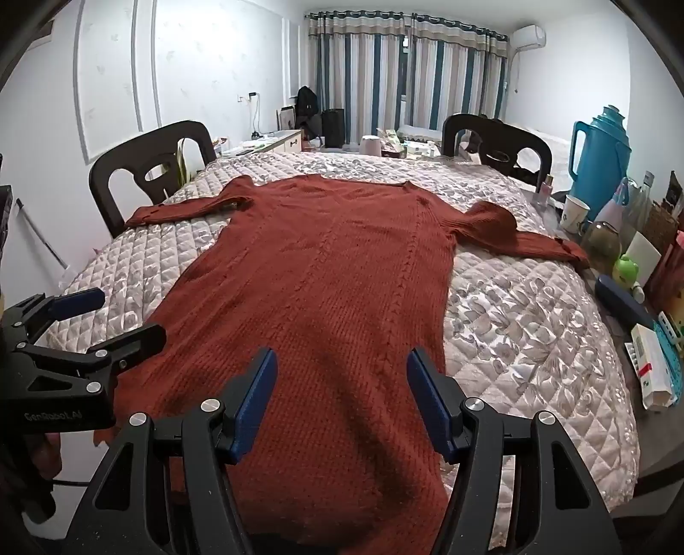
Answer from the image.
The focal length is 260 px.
So how far away from us is pixel (x=185, y=273) in this picture? Tell me briefly.

27.6 cm, roughly.

Guess how far pixel (x=164, y=366) is from the lens. Answer in a sentence.

The camera is 18.1 cm from pixel (x=164, y=366).

From where the camera stands, is pixel (x=369, y=463) or pixel (x=235, y=292) closer? Tell me briefly.

Pixel (x=369, y=463), it seems.

Pixel (x=388, y=278) is how far from the camera? Answer in a sentence.

Its depth is about 27.8 cm.

How far away does pixel (x=278, y=477) sit from the point where this was shot? Tell me briefly.

Approximately 13.3 cm.

